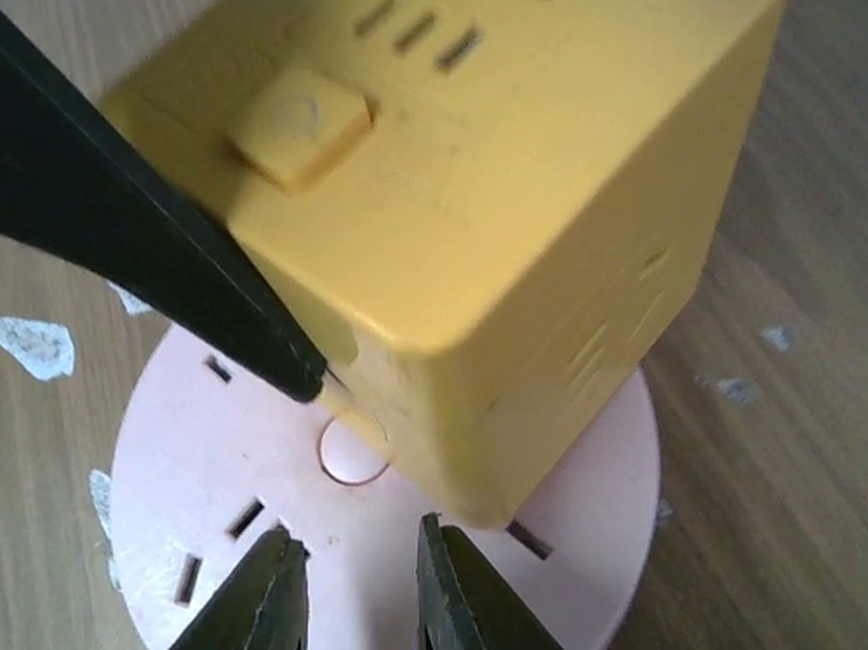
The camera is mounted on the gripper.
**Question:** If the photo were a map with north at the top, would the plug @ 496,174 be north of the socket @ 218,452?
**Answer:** Yes.

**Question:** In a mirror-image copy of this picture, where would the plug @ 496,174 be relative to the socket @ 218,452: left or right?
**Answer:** Left.

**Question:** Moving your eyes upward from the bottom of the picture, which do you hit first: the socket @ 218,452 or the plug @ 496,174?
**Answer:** The socket.

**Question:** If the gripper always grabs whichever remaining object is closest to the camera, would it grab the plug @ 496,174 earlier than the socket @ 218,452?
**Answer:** Yes.

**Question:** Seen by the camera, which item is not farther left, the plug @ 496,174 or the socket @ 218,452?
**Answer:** The plug.

